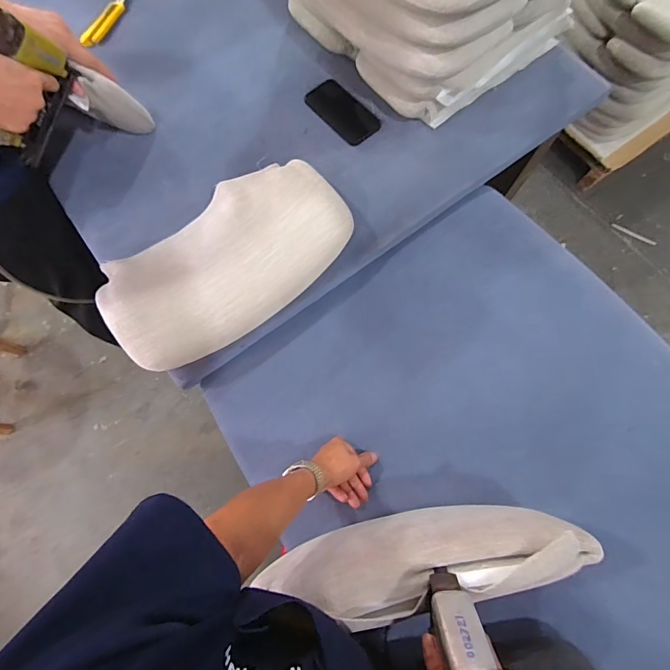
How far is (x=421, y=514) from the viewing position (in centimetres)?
58.6

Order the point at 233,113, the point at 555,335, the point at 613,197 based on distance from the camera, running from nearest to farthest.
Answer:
the point at 555,335, the point at 233,113, the point at 613,197

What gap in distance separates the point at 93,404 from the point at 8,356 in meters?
0.38

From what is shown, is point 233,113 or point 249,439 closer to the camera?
point 249,439

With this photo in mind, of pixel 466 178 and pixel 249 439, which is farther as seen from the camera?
pixel 466 178

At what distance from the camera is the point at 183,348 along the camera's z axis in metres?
0.62

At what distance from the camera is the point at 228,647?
231 millimetres

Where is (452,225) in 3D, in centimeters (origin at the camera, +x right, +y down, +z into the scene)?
(22.7, -21.2, 76.9)

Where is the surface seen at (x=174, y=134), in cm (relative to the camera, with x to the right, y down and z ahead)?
(-33.8, -42.0, 82.2)

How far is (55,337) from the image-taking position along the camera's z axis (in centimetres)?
148.6

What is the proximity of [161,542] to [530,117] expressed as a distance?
99.5cm

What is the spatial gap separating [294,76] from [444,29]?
0.35 metres

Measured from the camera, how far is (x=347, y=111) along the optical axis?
824 millimetres

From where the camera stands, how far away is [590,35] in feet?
4.54

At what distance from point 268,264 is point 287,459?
336 millimetres

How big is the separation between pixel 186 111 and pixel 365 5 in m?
0.41

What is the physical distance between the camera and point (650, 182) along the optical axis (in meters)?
1.71

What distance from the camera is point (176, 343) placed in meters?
0.61

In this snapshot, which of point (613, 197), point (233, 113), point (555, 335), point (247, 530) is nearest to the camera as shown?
point (247, 530)

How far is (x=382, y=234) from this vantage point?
2.470 ft

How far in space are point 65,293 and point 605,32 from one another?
1830 mm

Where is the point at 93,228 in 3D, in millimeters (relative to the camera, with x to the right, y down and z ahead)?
(-472, -206, 752)

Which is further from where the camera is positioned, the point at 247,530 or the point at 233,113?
the point at 233,113
